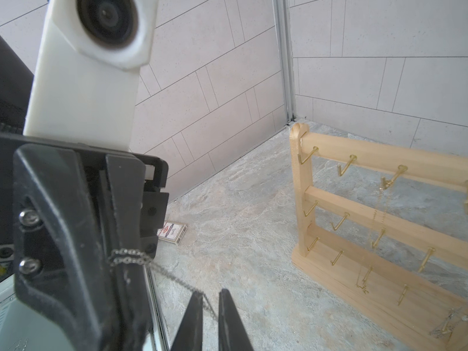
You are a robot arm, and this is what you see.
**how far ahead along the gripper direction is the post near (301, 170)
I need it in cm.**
Around 20 cm forward.

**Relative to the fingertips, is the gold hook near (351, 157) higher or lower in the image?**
In the image, the gold hook near (351, 157) appears higher than the fingertips.

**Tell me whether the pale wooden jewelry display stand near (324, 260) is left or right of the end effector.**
right

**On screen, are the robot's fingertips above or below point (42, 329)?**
In the 2D image, the robot's fingertips are above point (42, 329).

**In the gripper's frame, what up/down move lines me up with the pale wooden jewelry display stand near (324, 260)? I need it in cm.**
Go 21 cm down.

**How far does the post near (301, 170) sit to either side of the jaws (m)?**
Should be 0.13 m to the right.

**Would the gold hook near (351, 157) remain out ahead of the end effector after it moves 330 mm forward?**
No.

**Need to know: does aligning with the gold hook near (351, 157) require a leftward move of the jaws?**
No.

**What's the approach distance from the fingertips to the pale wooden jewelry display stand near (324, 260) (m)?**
0.23 m ahead.

